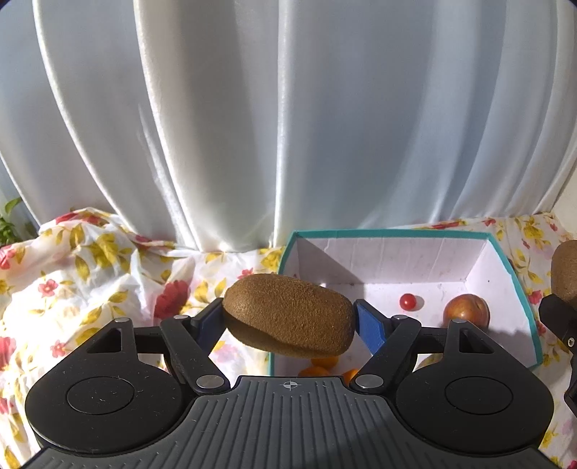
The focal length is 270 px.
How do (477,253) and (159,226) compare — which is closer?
(477,253)

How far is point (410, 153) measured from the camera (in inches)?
14.80

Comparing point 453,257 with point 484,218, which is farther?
point 484,218

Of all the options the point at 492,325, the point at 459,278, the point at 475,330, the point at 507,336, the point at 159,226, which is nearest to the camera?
the point at 475,330

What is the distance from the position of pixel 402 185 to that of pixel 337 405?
42.6 cm

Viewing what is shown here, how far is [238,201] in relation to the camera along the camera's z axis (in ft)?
1.319

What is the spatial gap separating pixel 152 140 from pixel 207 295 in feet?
0.836

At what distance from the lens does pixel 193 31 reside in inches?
8.72

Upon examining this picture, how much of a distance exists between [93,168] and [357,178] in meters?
0.415

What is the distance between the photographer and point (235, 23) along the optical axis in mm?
230

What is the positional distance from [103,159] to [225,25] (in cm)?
26.4

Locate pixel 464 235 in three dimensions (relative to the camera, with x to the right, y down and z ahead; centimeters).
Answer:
(24.2, -0.3, 31.7)

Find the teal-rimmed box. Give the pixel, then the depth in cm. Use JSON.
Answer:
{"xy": [397, 233], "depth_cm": 33.1}

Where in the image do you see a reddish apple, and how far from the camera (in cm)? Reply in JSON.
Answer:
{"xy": [466, 311], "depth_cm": 28.4}

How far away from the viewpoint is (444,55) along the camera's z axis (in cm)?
26.0

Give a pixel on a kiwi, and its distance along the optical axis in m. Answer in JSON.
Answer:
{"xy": [289, 318], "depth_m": 0.123}

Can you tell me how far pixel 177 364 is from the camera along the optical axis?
0.221 ft

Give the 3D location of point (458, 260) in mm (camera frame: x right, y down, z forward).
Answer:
(254, 33, 347)

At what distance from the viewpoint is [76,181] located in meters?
0.365

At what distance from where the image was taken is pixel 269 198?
40.8 centimetres

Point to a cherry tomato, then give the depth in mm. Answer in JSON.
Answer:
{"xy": [408, 301], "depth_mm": 345}
